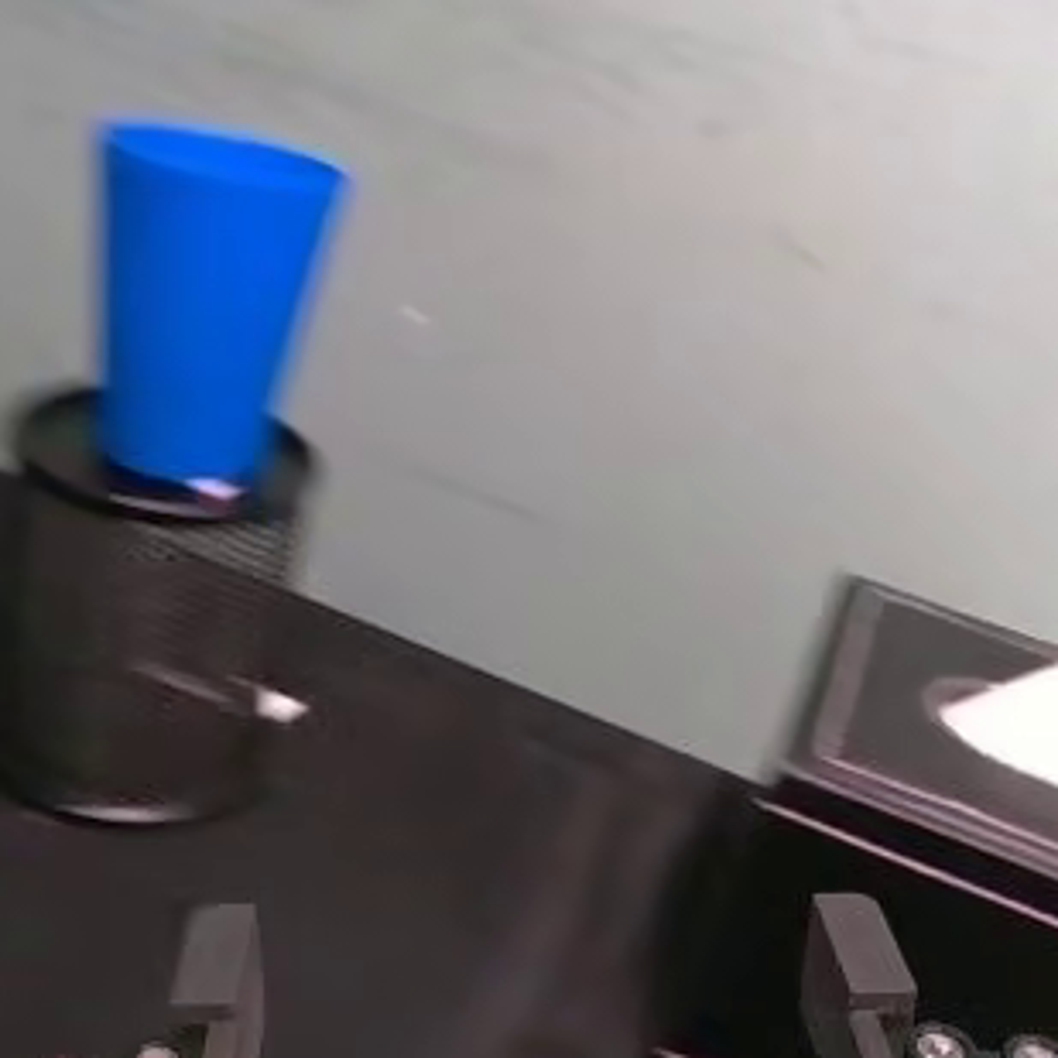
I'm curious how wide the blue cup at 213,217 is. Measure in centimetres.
4.8 centimeters
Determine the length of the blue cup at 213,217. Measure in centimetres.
9.5 centimeters
